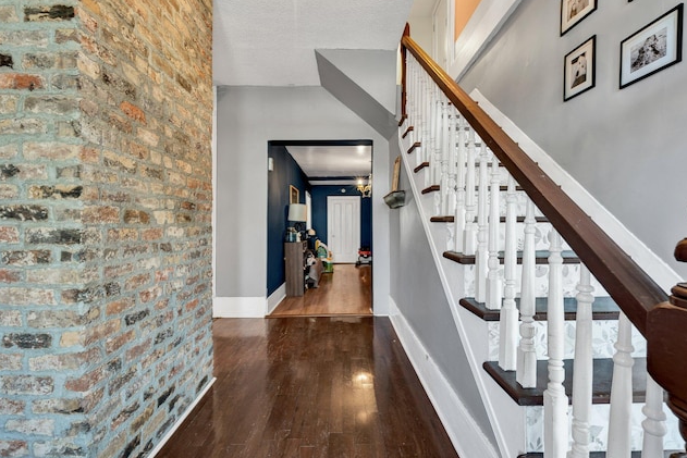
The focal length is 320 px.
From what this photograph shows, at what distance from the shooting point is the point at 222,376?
2305 millimetres

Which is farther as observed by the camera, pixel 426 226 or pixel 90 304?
pixel 426 226

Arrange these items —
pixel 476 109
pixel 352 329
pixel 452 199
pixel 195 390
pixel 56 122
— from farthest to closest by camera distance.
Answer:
pixel 352 329
pixel 195 390
pixel 452 199
pixel 476 109
pixel 56 122

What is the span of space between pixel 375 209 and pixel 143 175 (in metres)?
2.72

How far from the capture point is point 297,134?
3841mm

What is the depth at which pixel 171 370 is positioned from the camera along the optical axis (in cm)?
169

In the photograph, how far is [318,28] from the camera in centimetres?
276

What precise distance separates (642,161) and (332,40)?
2.58m

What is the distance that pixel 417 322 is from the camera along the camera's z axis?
8.04 ft

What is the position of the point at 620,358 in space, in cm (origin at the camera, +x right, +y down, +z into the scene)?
(55, 26, 63)

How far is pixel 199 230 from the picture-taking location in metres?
2.01

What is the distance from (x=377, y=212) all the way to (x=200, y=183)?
225cm

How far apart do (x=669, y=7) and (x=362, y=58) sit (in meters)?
2.36

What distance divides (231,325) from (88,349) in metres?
2.45

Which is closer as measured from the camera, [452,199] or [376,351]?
[452,199]

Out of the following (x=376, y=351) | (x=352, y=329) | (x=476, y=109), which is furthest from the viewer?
(x=352, y=329)

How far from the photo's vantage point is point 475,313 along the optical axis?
1252mm

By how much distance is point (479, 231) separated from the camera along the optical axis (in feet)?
4.20

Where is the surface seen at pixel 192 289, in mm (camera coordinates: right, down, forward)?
(-911, 367, 1915)

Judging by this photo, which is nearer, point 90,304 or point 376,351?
point 90,304

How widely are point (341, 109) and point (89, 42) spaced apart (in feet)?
9.59

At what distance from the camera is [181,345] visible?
180 cm

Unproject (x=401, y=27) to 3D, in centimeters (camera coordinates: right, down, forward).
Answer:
(51, -177, 279)
